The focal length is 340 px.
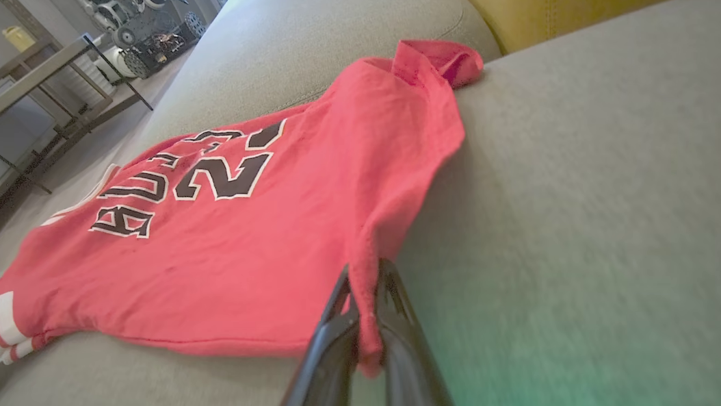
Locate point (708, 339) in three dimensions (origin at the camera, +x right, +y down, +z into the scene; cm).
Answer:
(9.5, 3.7, 8.3)

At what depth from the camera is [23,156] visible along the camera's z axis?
2.018 metres

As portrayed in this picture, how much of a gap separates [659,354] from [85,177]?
2255 millimetres

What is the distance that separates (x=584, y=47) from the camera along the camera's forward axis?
0.211m

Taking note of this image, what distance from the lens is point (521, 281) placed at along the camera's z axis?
0.372ft

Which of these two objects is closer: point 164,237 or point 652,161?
point 652,161

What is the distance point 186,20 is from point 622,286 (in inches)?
137.26

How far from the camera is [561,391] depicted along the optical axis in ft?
0.286

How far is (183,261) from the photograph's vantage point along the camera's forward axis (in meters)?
0.187

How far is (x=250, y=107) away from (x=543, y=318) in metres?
0.439

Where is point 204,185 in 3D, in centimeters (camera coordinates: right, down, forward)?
(-11.2, -1.2, 24.5)

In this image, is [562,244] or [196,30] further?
[196,30]

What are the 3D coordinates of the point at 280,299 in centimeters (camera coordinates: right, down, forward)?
(-3.5, 4.2, 14.2)

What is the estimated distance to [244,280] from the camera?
0.159 meters

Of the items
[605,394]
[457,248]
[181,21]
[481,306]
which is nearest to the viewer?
[605,394]

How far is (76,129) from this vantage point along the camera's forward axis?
2454 mm

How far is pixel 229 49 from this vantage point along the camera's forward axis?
2.035 feet

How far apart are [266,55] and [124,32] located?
309.2 centimetres

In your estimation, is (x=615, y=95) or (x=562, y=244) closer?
(x=562, y=244)

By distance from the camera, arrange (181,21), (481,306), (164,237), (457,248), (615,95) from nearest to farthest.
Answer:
1. (481,306)
2. (457,248)
3. (615,95)
4. (164,237)
5. (181,21)

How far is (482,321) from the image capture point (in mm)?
109

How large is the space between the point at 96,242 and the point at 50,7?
4008mm

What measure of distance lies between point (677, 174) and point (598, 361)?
80 millimetres
